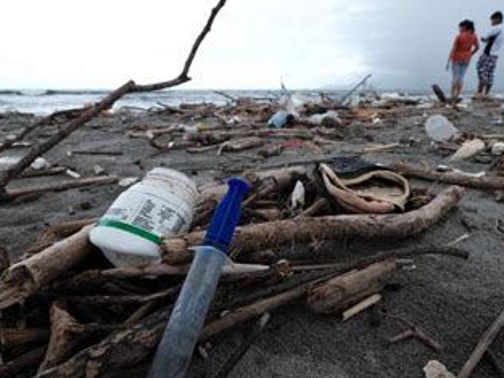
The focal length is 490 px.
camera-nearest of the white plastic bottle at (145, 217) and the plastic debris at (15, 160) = The white plastic bottle.
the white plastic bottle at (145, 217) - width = 53 mm.
